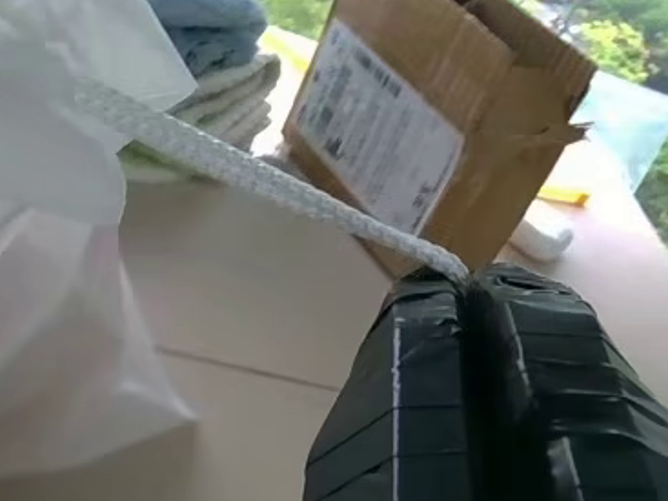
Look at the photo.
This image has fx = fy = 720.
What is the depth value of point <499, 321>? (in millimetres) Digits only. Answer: 73
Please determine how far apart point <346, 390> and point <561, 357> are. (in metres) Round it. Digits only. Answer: 0.02
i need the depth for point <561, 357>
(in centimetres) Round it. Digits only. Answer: 7
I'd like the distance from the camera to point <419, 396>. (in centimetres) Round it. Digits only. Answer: 6
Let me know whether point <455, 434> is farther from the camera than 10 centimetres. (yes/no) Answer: No.
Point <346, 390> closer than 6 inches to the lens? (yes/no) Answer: Yes.
